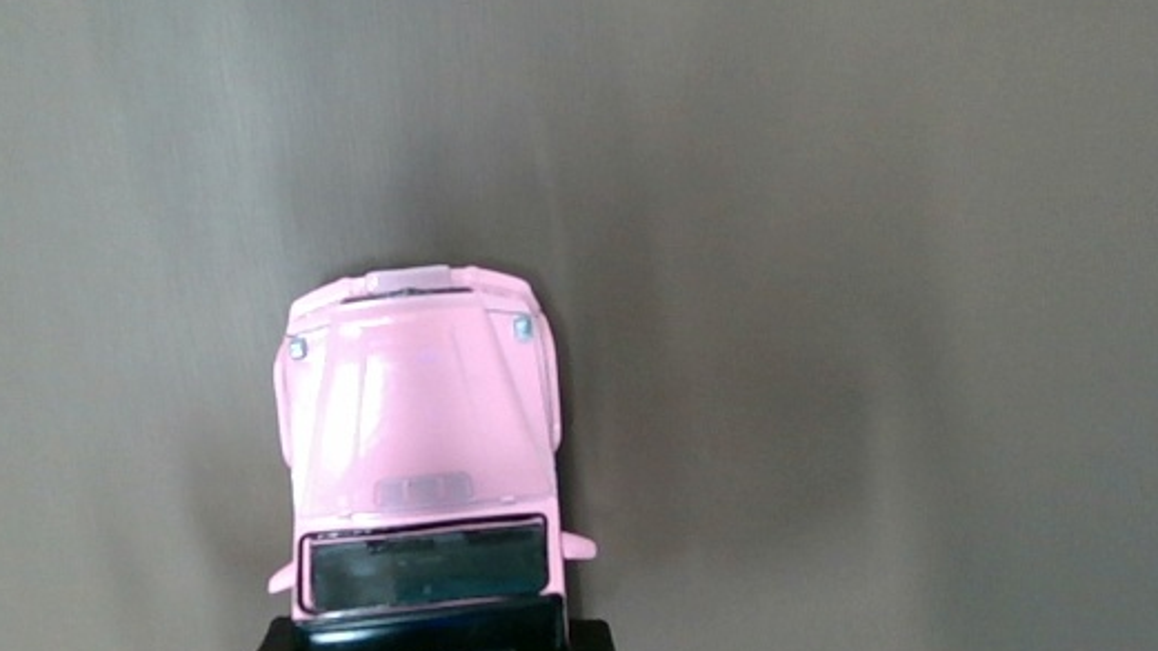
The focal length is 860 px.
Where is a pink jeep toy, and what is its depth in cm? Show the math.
Position in the image: (414, 372)
Edges: (403, 269), (435, 602)
Size in the image = √((435 - 403)² + (602 - 269)²) = 335 px
Physical size ≈ 5.9 cm
Depth = focal length × physical size / size in the image = 860 × 5.9 / 335 = 15.1 cm
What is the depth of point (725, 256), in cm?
17.2
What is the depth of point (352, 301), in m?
0.155
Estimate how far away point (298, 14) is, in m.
0.162
